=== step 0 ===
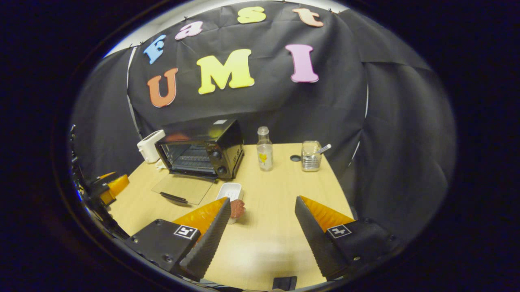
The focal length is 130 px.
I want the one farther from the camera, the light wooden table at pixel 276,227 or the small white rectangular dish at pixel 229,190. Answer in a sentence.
That would be the small white rectangular dish.
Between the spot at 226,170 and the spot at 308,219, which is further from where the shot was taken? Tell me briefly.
The spot at 226,170, by depth.
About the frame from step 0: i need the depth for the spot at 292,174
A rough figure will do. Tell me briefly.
Estimated at 19 inches.
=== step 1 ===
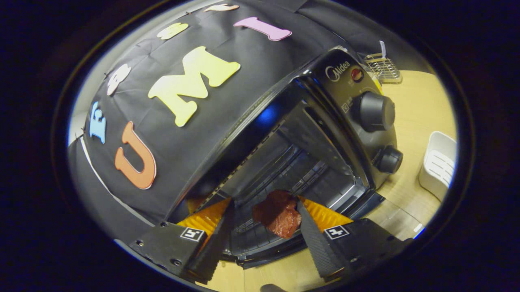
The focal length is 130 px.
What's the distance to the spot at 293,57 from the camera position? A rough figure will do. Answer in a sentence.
The depth is 15 inches.
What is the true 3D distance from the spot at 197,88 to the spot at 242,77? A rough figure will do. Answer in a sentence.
It comes to 7 inches.
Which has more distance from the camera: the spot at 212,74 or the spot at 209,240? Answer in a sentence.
It's the spot at 212,74.
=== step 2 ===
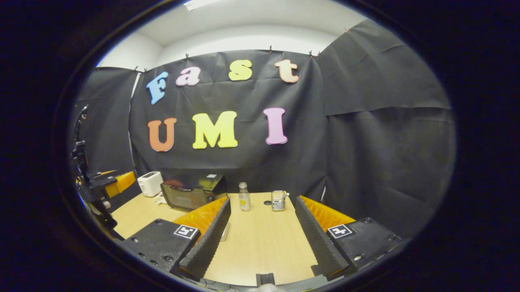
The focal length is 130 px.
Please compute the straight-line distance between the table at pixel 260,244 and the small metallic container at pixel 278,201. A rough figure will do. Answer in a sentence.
I'd say 12 inches.
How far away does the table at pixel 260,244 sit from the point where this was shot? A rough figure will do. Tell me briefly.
Approximately 15 inches.
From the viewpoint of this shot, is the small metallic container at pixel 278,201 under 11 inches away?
No.
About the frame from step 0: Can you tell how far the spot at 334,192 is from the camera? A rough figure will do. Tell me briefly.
Approximately 14 inches.
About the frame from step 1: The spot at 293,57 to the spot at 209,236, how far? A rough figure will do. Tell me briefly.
Roughly 24 inches in a straight line.
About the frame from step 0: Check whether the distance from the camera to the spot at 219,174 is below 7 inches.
No.
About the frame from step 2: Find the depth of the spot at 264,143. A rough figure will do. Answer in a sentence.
The camera is 37 inches from the spot at 264,143.
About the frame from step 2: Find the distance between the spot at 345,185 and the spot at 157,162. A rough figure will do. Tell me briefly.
Somewhere around 57 inches.
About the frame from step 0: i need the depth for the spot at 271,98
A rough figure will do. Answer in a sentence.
The depth is 26 inches.
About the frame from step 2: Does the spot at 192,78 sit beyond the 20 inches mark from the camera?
Yes.
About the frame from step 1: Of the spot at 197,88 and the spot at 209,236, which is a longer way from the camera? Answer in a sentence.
It would be the spot at 197,88.
